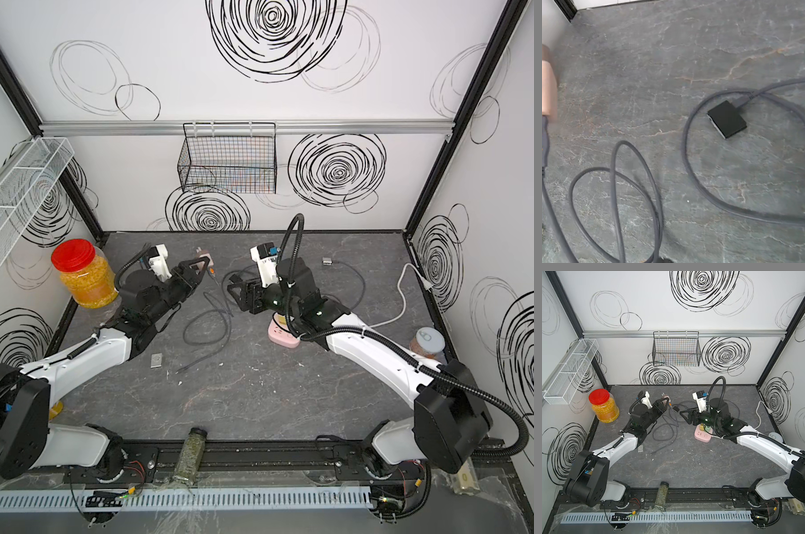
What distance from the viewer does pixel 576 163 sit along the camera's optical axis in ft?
1.29

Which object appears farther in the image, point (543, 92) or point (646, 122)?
point (646, 122)

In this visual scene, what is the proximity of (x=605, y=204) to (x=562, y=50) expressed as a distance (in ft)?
1.42

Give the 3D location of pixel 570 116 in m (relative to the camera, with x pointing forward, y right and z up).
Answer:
(0.451, -0.207, 0.029)

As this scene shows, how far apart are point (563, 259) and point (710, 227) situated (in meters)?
0.21

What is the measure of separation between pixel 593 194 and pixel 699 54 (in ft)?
0.89

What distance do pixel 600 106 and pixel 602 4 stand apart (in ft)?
1.17

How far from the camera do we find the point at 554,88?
0.477ft

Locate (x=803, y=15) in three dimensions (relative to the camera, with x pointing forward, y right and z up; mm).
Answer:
(398, 160, 144)

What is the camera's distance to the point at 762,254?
0.28 metres

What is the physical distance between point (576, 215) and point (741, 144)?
249 mm

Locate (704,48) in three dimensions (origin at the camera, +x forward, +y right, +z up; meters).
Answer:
(0.426, 0.043, 0.126)

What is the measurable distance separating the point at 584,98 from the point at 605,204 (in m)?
0.22

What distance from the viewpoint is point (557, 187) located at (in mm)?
380

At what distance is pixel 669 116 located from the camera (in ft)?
1.26

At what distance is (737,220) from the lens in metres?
0.30

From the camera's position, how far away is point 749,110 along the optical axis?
0.35 metres

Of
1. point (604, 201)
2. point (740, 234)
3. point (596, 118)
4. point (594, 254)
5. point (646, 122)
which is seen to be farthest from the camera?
point (596, 118)

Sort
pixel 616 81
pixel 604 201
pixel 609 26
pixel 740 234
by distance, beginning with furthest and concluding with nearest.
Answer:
pixel 609 26, pixel 616 81, pixel 604 201, pixel 740 234

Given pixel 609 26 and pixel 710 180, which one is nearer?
pixel 710 180

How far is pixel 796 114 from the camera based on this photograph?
33.6cm

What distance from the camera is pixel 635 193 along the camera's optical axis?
0.34 metres

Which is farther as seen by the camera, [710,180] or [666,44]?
[666,44]
